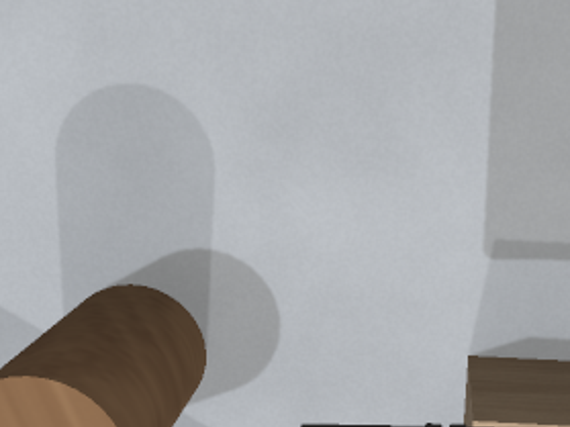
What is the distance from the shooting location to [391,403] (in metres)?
0.17

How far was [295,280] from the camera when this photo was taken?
16.7 cm

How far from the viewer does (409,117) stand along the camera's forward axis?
0.16 metres

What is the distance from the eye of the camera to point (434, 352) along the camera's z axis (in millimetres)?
165
